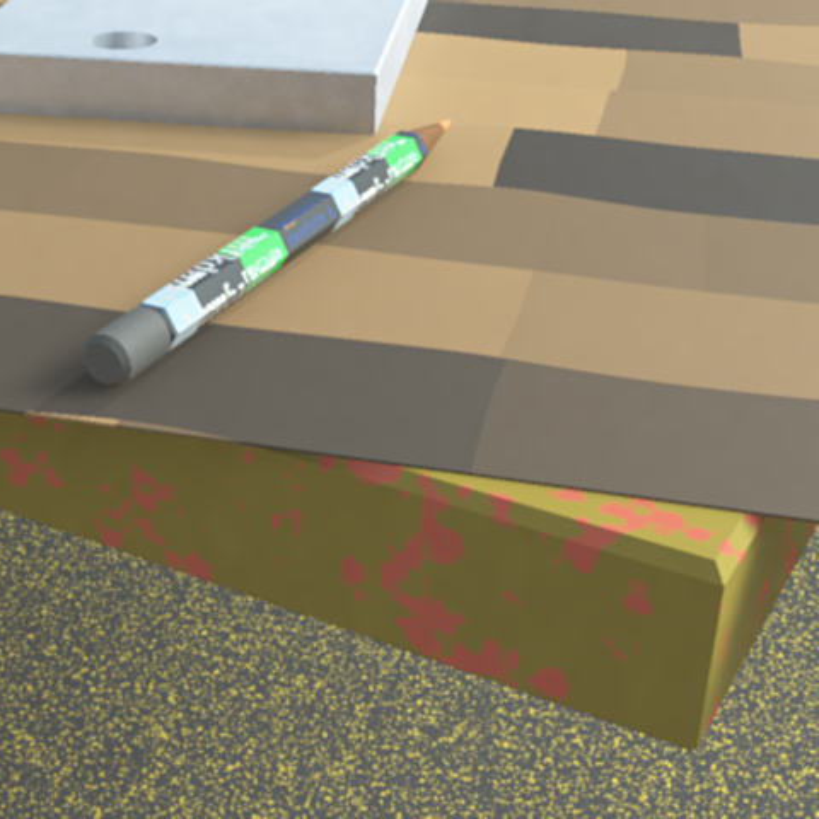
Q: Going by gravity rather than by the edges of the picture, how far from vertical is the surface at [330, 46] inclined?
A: 90°
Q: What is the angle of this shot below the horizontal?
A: 28°
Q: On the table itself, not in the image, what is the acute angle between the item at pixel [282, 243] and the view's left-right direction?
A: 66°
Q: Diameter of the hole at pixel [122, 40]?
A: 1.6 centimeters
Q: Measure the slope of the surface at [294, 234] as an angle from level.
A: 60°
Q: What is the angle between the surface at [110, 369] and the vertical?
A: 0°
